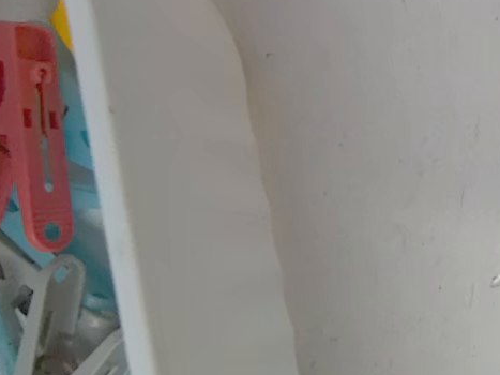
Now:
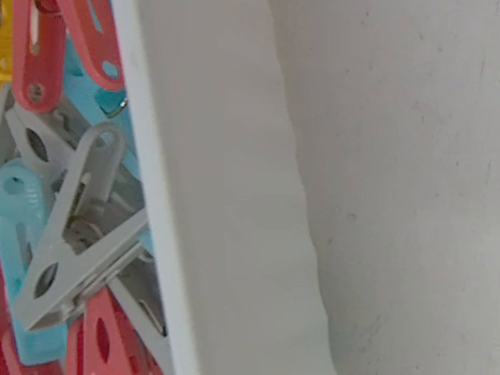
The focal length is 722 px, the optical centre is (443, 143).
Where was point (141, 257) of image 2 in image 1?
out of view
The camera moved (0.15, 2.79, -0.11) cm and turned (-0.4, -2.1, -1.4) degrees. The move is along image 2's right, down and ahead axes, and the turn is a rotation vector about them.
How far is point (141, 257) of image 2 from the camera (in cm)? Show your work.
Same point in image 1: out of view, so can't triangulate
Depth ≈ 19.6 cm
